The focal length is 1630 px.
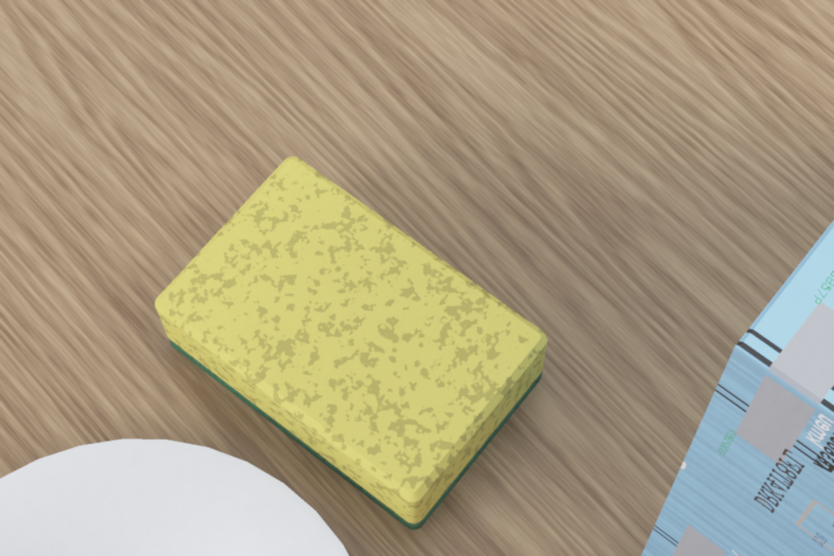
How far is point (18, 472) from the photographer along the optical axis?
46.9 centimetres

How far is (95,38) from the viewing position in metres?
0.548

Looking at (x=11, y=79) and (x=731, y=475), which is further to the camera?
(x=11, y=79)

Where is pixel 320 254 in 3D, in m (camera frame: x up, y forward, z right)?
(0.007, 0.479, -0.028)

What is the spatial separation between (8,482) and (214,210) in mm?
110

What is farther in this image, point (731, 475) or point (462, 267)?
point (462, 267)

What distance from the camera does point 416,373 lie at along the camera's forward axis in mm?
463

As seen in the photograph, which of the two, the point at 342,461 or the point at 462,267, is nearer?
the point at 342,461

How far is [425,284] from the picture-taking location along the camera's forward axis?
47.4cm

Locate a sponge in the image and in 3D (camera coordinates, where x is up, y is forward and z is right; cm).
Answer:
[353,340], at (-1.8, 46.7, -1.8)

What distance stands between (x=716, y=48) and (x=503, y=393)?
156mm

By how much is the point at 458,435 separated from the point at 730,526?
119 mm

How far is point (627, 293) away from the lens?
0.507m

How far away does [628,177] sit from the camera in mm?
524

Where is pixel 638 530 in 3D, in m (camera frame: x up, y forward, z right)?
(-0.074, 0.476, 0.065)

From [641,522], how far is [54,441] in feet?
0.580

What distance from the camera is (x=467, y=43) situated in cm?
54.5

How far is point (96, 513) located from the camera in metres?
0.469
